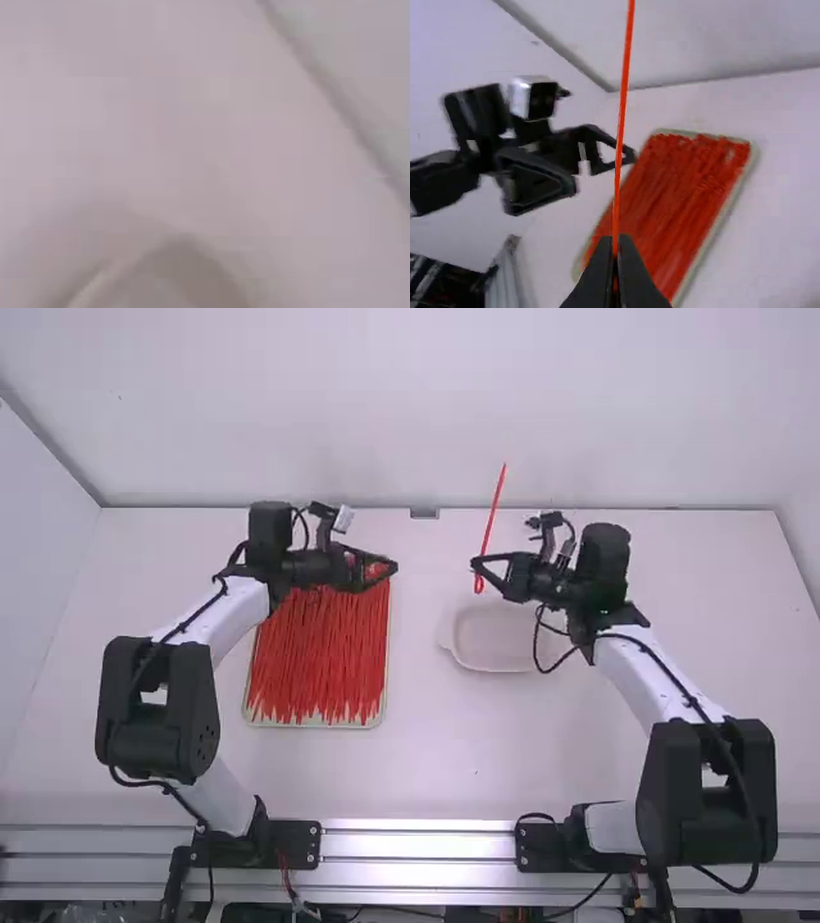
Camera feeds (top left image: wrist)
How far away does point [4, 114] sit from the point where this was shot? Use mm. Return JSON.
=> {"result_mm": 418}
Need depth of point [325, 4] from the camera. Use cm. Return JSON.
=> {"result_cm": 93.4}
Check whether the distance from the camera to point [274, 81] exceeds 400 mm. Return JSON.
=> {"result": true}
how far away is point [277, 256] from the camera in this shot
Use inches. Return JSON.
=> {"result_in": 22.8}
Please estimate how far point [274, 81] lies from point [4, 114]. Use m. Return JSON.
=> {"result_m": 0.471}
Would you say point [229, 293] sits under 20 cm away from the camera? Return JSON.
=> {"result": false}
